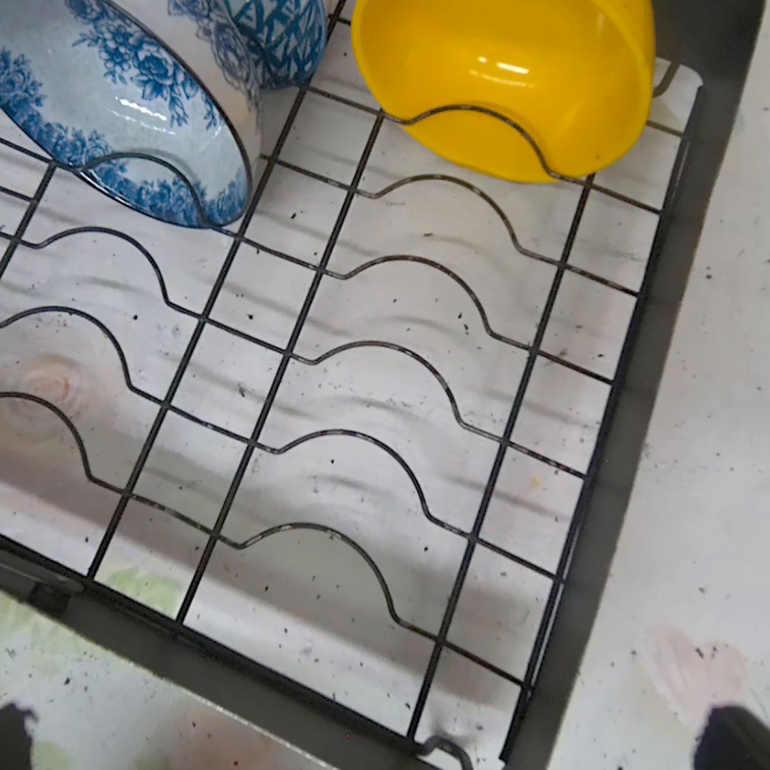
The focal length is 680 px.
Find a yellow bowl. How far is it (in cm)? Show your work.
Pixel: (502, 19)
Opposite edges: (353, 33), (652, 33)
Span in pixels = 652 - 353 = 299 px
Real span ≈ 10.5 cm
Depth = focal length * real span / span in pixels = 680 * 10.5 / 299 = 23.9 cm
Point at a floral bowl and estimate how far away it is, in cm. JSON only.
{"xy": [103, 45], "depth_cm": 28.2}
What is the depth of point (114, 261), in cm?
30.0
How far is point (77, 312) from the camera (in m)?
0.273
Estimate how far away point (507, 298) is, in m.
0.276
